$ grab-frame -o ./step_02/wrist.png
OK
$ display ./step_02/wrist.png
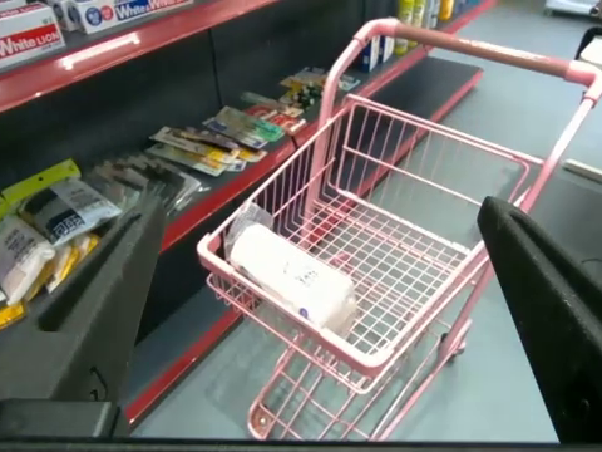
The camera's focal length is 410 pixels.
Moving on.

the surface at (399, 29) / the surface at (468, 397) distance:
98.2 cm
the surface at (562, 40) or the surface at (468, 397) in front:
The surface at (468, 397)
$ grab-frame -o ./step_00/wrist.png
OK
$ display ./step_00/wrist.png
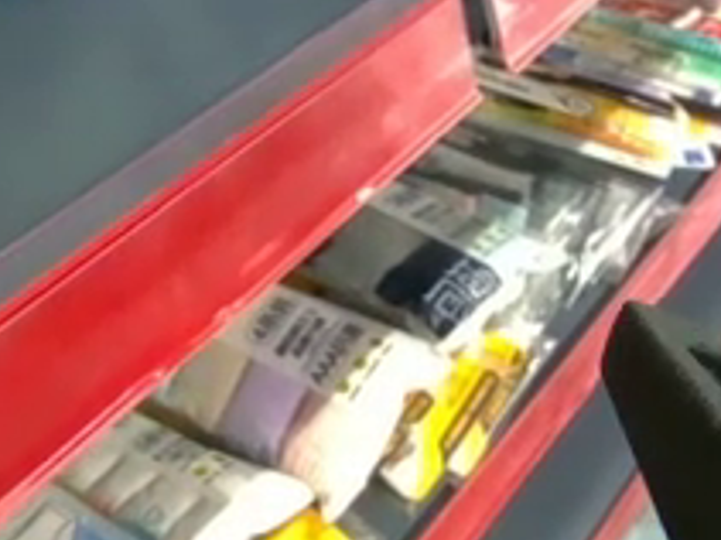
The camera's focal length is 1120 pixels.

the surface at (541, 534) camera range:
120.5 cm
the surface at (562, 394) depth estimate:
86.7 cm
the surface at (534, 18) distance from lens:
41.9 cm
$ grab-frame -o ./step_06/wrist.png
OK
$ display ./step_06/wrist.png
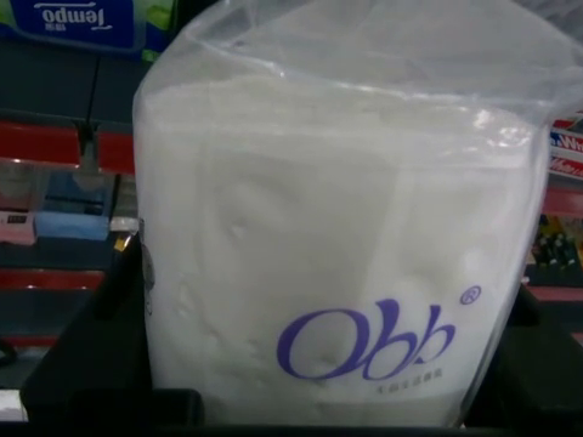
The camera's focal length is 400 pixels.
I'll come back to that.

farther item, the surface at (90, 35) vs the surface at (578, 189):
The surface at (578, 189)
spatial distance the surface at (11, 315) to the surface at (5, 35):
81.0 cm
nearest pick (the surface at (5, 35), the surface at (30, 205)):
The surface at (5, 35)
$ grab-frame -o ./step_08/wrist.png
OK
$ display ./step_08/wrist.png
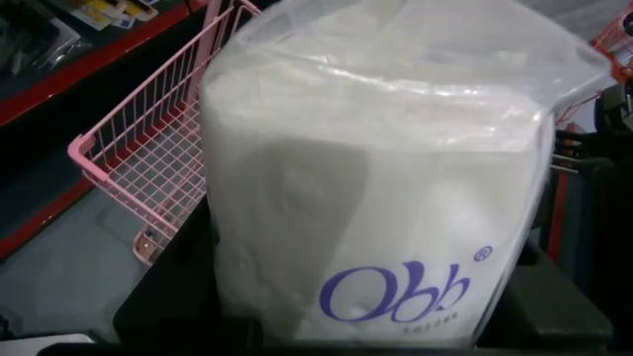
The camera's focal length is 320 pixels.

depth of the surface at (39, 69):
72.1 cm
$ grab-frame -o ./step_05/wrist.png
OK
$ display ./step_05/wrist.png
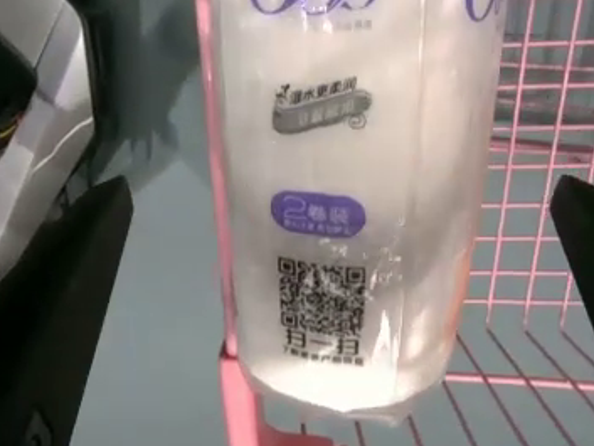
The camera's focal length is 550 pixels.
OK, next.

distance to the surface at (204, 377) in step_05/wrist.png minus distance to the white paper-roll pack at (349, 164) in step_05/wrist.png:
95.9 cm
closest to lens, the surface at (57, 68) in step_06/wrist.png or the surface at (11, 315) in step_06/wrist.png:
The surface at (57, 68) in step_06/wrist.png
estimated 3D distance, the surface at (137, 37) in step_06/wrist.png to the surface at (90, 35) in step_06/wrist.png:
4.1 cm
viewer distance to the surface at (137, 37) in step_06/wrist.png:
35.4 cm
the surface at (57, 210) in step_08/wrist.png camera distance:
100.6 cm
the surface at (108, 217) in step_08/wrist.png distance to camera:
110.0 cm
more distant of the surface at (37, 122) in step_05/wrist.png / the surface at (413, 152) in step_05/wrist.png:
The surface at (37, 122) in step_05/wrist.png
